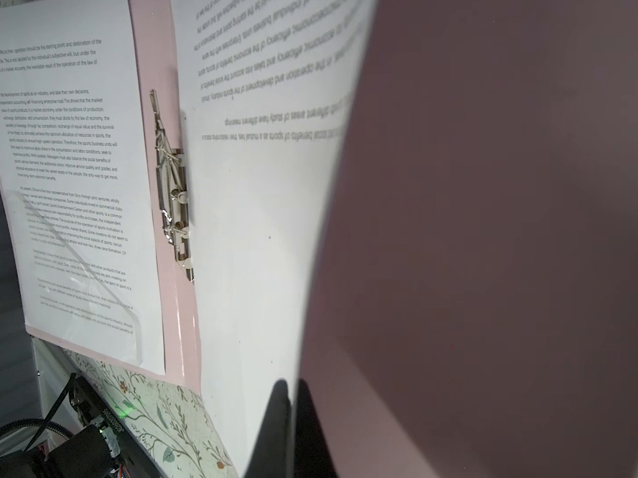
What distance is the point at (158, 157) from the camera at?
Around 8.4 inches.

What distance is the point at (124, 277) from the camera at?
Around 10.0 inches.

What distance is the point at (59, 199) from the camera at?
Around 10.0 inches.

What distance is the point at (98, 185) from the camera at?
Around 9.3 inches.

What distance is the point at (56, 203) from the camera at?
Around 10.0 inches.

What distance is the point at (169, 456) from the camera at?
Around 12.7 inches.

